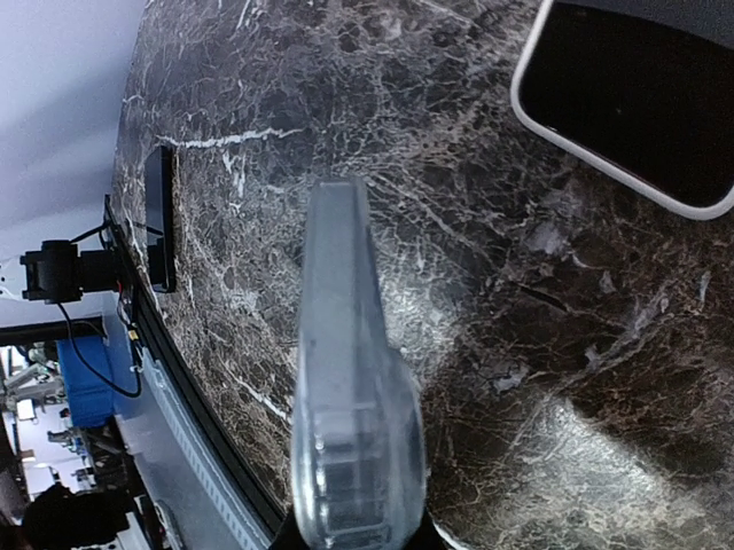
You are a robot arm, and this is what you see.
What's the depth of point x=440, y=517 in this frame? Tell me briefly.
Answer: Somewhere near 15.0 centimetres.
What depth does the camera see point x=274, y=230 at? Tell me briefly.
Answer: Roughly 22.0 centimetres from the viewpoint.
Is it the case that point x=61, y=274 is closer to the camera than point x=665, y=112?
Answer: No
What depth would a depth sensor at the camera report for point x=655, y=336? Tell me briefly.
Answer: 9.1 centimetres.
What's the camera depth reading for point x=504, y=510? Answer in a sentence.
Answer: I'd estimate 12.8 centimetres.
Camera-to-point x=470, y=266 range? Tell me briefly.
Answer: Close to 13.6 centimetres.
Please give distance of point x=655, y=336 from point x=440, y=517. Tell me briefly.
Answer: Roughly 11.9 centimetres.
